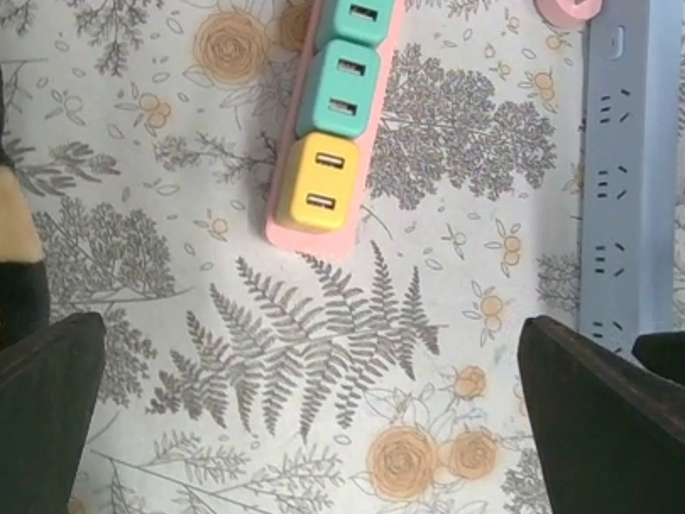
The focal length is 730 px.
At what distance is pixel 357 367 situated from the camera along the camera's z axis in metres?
0.389

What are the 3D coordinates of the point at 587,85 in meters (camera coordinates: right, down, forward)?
(0.143, -0.100, 0.424)

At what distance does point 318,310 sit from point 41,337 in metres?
0.263

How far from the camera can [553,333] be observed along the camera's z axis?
133 millimetres

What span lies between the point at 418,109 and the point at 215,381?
0.595 ft

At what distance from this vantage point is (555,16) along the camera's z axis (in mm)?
413

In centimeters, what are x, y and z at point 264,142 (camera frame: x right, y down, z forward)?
(-4.1, -6.0, 37.8)

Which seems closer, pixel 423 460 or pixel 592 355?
pixel 592 355

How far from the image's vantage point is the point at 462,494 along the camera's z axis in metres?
0.403

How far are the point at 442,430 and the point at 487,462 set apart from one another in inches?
1.30

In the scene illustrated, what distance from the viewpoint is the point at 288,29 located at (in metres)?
0.382

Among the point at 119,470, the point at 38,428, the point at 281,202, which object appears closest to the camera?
the point at 38,428

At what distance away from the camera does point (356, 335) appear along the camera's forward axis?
1.276 feet

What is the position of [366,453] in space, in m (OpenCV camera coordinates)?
(0.012, 0.104, 0.390)

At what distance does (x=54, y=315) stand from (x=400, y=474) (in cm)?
19.7

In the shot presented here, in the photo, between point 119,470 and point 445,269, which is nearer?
point 119,470

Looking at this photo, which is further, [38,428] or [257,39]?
[257,39]

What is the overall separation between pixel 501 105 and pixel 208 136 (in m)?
0.165

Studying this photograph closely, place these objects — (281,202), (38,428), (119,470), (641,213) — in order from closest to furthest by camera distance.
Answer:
(38,428) → (281,202) → (119,470) → (641,213)

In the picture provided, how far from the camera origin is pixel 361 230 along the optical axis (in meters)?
0.391

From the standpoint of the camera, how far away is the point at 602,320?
0.407 m

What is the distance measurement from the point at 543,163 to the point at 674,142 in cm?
6.9

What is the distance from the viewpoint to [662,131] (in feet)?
1.297
